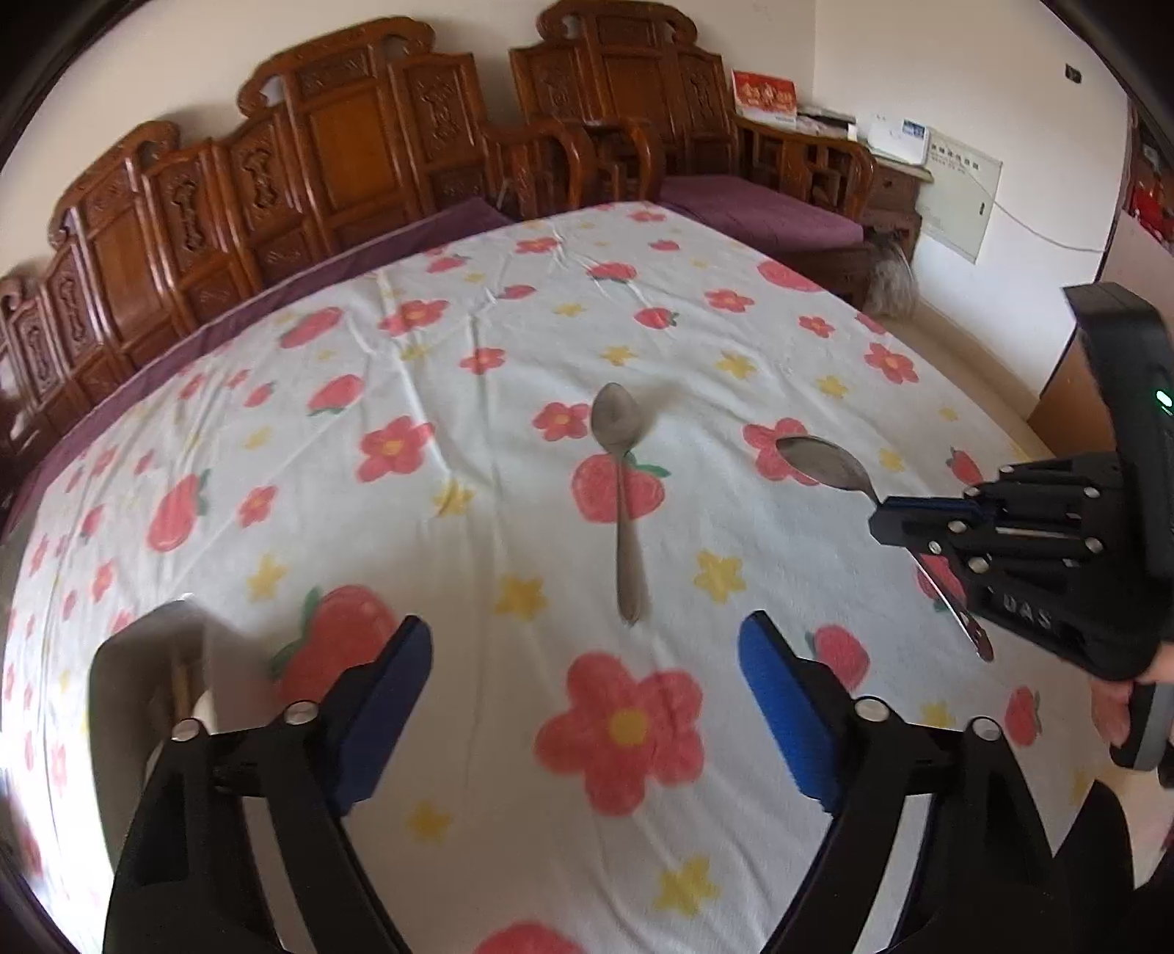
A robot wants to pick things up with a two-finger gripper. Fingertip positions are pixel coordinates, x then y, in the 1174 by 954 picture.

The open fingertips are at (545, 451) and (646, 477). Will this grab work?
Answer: No

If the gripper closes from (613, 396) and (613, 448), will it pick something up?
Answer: No

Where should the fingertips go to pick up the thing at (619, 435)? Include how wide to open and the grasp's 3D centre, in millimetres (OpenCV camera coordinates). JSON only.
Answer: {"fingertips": [[574, 423], [655, 420]], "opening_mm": 48, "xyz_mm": [17, -46, 264]}

